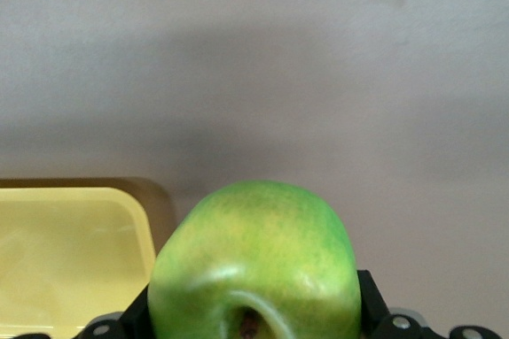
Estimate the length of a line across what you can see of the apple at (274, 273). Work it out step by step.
Actual span ≈ 7.0 cm
Opposite edges: (152, 273), (356, 273)
Span in the image = 356 - 152 = 204 px
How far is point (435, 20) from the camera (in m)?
0.287
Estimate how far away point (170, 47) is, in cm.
30.9
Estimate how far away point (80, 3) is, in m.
0.300
